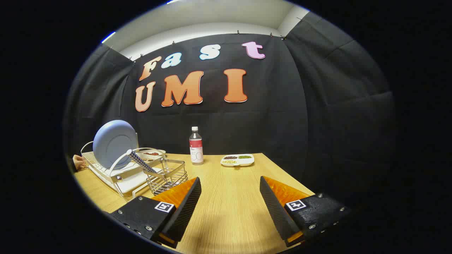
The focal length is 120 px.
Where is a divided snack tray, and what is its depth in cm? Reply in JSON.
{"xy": [237, 159], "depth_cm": 50.0}
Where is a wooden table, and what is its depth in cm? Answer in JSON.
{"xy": [226, 211], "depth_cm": 16.3}
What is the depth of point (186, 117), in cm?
75.6
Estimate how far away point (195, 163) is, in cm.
48.4
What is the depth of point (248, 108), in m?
0.739
